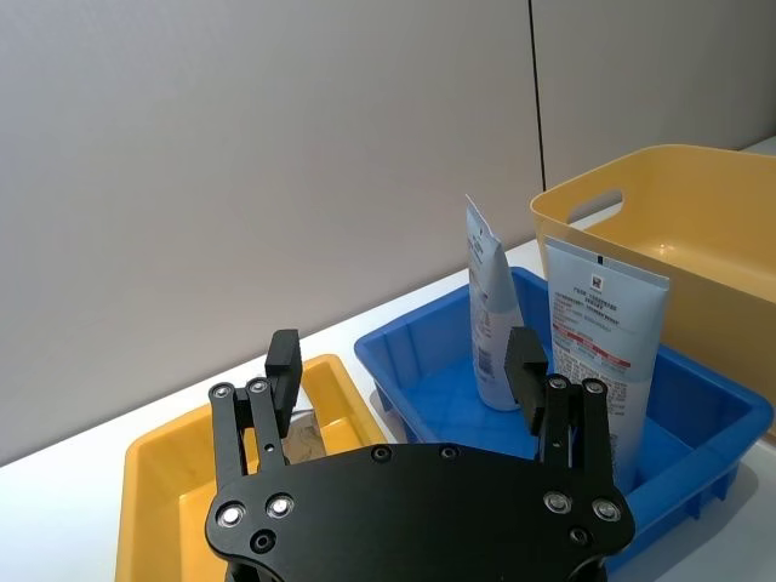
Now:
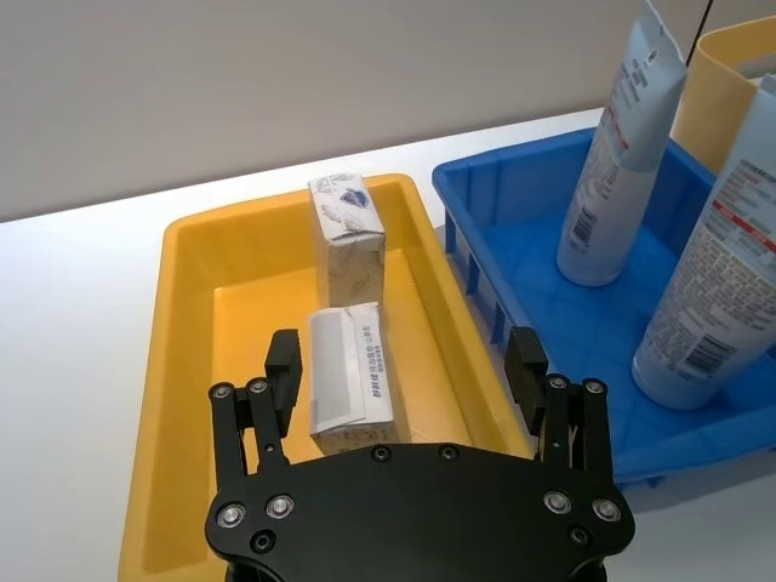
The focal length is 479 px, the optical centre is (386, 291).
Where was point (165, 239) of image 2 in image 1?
[126, 460]
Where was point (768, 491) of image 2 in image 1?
[705, 559]
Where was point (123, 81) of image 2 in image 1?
[80, 329]
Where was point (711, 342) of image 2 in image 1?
hidden
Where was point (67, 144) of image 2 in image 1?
[30, 393]
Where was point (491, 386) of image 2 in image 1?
hidden
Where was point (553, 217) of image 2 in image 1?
[470, 358]
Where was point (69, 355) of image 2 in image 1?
out of view
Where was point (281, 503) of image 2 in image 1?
on the gripper
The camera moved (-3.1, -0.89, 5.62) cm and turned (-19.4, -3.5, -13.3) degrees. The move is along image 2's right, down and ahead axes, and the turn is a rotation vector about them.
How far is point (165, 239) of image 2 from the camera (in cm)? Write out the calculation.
Match in image 1: (126, 460)
Lens distortion: small
Without the rotation = (126, 460) rotated by (19.4, 3.5, 13.3) degrees = (160, 234)
Shift in x = 160 - 165 = -5 px, too small to triangulate
Depth ≈ 33.3 cm
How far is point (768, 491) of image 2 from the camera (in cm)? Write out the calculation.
Match in image 1: (705, 559)
Lens distortion: small
Without the rotation = (705, 559) rotated by (19.4, 3.5, 13.3) degrees = (654, 440)
Shift in x = 654 - 768 = -114 px
Pixels from centre = 654 - 386 = 268 px
Depth = (focal length * move right - pixels from centre * move ahead) / shift = (479 * (-3.1) - 268 * 5.62) / (-114) = (-1484.9 - 1506.16) / (-114) = -2991.06 / (-114) = 26.2 cm
